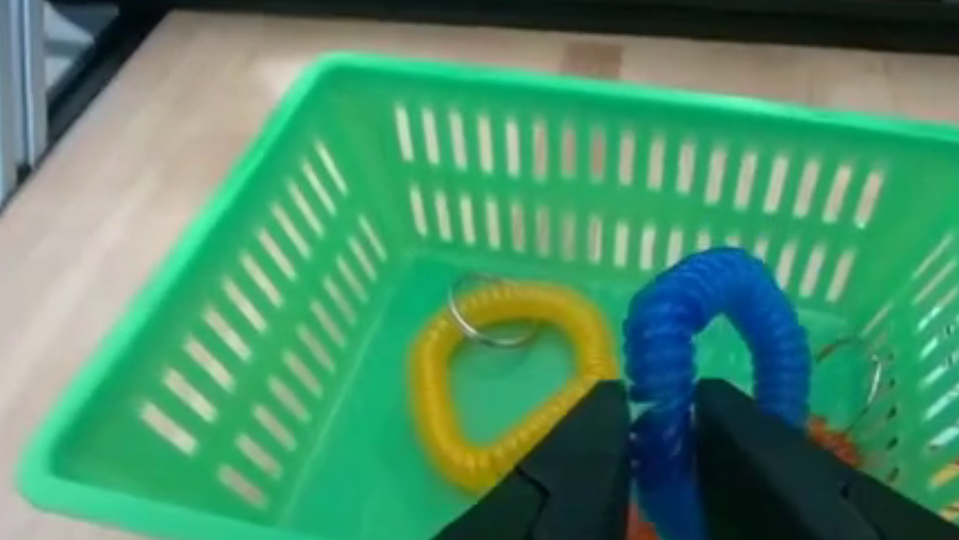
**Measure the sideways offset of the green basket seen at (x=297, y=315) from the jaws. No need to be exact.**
3 inches left

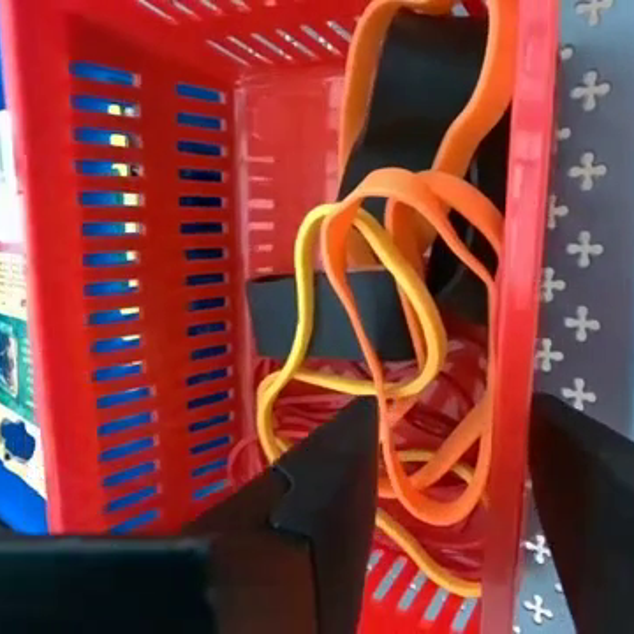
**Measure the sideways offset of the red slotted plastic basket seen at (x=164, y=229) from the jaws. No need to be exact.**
3 inches left

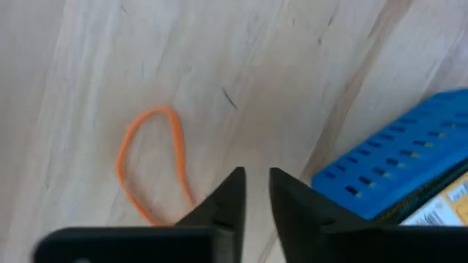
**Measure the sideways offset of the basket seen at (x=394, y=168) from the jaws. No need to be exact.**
2 inches right

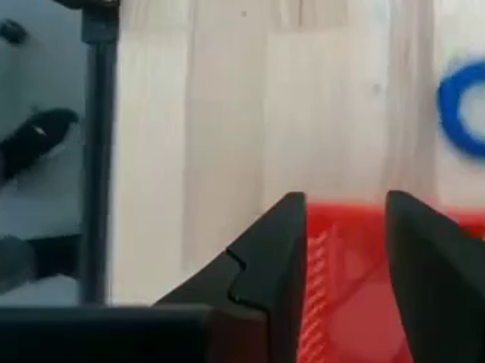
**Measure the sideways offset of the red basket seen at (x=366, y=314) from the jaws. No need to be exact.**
1 inch right

